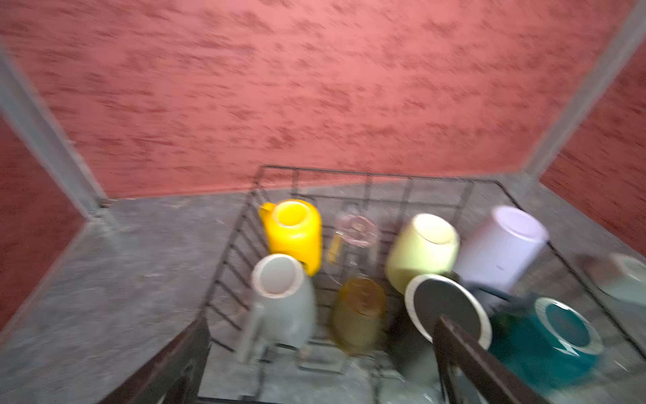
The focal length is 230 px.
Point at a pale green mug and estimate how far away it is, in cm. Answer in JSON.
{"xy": [427, 244], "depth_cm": 29.4}
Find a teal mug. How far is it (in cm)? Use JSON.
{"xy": [546, 342], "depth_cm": 21.1}
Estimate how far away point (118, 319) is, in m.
0.326
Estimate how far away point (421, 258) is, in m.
0.304
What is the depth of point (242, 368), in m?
0.293
